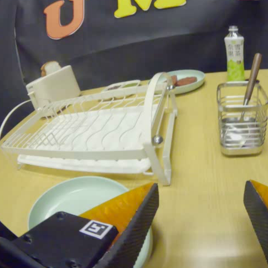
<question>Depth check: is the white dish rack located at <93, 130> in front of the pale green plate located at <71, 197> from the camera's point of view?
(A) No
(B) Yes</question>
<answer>(A) No</answer>
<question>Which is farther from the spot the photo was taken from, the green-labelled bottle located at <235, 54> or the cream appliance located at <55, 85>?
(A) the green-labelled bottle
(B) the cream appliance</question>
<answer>(B) the cream appliance</answer>
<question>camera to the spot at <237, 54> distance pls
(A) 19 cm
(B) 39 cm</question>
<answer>(B) 39 cm</answer>
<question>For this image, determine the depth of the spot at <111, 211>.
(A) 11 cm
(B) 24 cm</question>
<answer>(A) 11 cm</answer>
